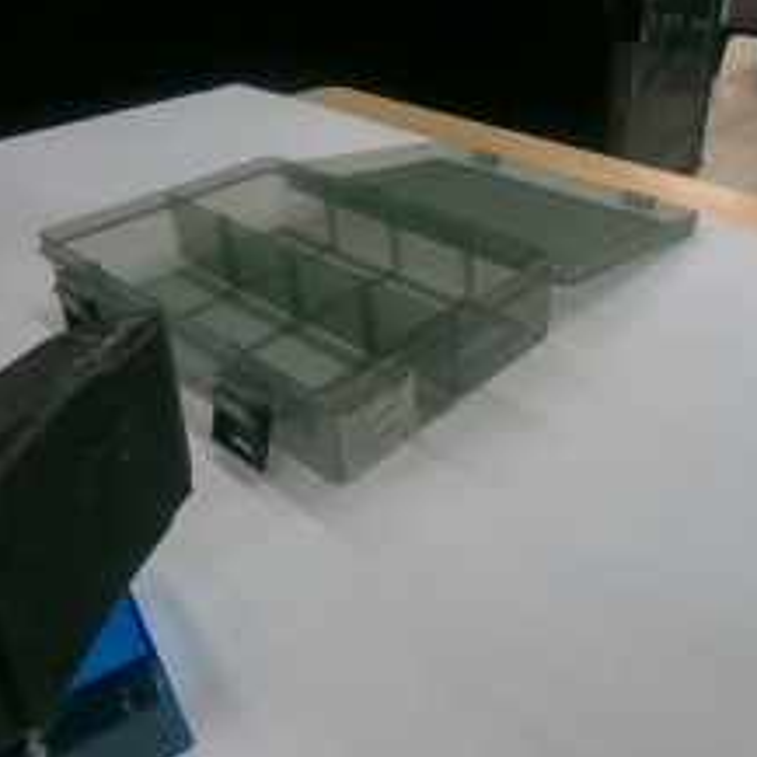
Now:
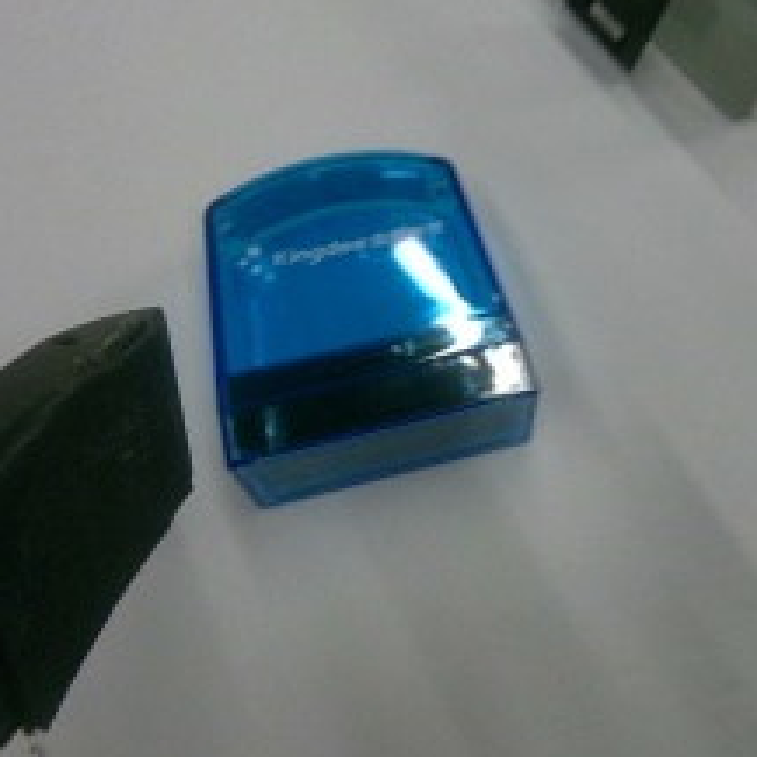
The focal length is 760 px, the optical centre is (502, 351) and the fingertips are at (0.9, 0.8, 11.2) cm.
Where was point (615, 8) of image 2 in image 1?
[243, 437]
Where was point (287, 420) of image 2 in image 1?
out of view
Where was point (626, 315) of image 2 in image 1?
[263, 632]
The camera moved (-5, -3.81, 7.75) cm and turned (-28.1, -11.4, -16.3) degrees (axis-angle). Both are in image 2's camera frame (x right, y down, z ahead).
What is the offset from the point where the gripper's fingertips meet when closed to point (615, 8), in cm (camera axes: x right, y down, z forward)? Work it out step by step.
In image 1: (243, 437)
Lens distortion: small
Without the rotation = (243, 437) rotated by (28.1, 11.4, 16.3) degrees = (430, -2)
Disparity in x = 430 - 615 = -185 px
Pixels from centre = 430 - 502 = -72 px
Depth = (focal length × move right - pixels from centre × move ahead) / disparity = (760 × (-5) - (-72) × 7.75) / (-185) = (-3800 - (-558)) / (-185) = -3242 / (-185) = 17.5 cm
Right of the camera = (x - centre x) × depth / focal length = (615 - 502) × 17.5 / 760 = 2.6 cm
Down from the camera = (y - centre y) × depth / focal length = (8 - 351) × 17.5 / 760 = -7.9 cm
From the fingertips = (right, down, depth) - fingertips = (2.6, -7.9, 17.5) - (0.9, 0.8, 11.2) = (1.7, -8.7, 6.3) cm
Would the fingertips close on that exact spot? no
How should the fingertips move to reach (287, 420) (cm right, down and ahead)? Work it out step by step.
In image 1: out of view, so can't triangulate
Depth ≈ 11.9 cm
Right of the camera = (x - centre x) × depth / focal length = (287 - 502) × 11.9 / 760 = -3.4 cm
Down from the camera = (y - centre y) × depth / focal length = (420 - 351) × 11.9 / 760 = 1.1 cm
From the fingertips = (right, down, depth) - fingertips = (-3.4, 1.1, 11.9) - (0.9, 0.8, 11.2) = (-4.3, 0.3, 0.7) cm
Would the fingertips close on that exact spot? maybe
